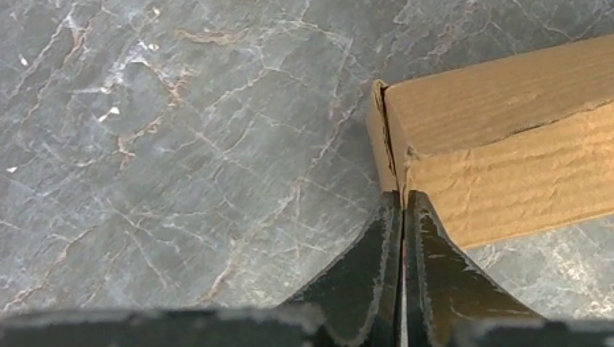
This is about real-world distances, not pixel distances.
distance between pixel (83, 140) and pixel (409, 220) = 18 cm
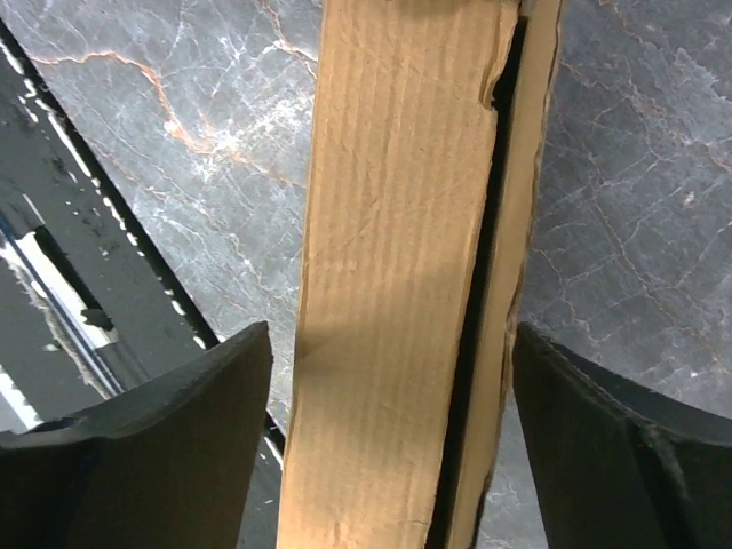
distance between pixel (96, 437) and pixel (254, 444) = 7 cm
